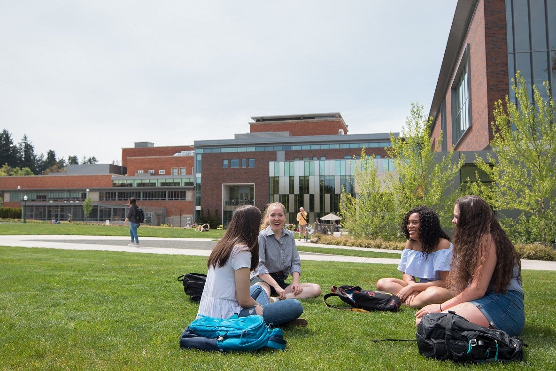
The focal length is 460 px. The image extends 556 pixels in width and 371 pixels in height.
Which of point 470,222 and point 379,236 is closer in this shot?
point 470,222

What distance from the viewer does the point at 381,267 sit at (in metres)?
11.1

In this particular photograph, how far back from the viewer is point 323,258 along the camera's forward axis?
14.4 meters

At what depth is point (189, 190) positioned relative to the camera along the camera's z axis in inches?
2603

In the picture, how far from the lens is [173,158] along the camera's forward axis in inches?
2879

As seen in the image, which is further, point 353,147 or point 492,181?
point 353,147

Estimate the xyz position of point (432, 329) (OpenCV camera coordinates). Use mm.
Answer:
(1226, 1145, 3648)

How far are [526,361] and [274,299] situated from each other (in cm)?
289

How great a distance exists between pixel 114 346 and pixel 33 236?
70.4ft

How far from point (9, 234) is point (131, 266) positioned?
60.1 ft

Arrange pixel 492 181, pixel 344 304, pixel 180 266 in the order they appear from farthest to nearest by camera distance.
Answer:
1. pixel 492 181
2. pixel 180 266
3. pixel 344 304

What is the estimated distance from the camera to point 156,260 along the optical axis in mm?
11829

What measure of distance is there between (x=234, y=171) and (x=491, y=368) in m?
54.8

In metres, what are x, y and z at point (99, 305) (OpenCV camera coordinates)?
(-2.27, 1.53, 5.86)

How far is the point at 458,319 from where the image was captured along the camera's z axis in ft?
11.8

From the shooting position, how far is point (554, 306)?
610cm

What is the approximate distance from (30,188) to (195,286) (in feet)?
264

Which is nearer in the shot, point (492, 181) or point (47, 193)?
point (492, 181)

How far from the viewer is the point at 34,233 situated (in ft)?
85.6

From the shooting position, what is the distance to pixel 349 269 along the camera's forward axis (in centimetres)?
1046

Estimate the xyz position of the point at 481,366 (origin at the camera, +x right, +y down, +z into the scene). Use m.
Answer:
(1.49, 1.33, 3.37)

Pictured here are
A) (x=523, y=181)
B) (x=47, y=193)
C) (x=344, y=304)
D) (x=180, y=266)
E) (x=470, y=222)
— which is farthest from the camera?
(x=47, y=193)

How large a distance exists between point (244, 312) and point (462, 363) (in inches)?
73.1
